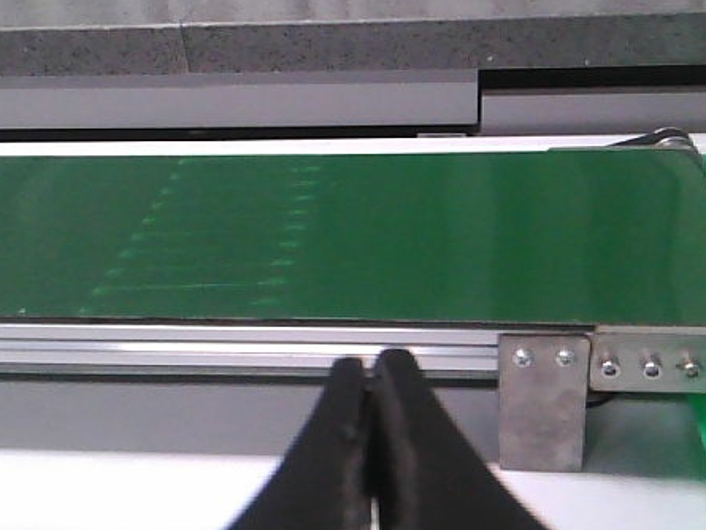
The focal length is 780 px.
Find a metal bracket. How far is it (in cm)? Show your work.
Pixel: (541, 368)
Endpoints: (500, 403), (586, 403)
Apparent span = 586 - 500 = 86 px
Real span ≈ 3.3 cm
Distance from the camera = focal length * real span / apparent span = 780 * 3.3 / 86 = 29.9 cm
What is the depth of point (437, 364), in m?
0.306
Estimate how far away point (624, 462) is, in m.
0.326
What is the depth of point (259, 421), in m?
0.360
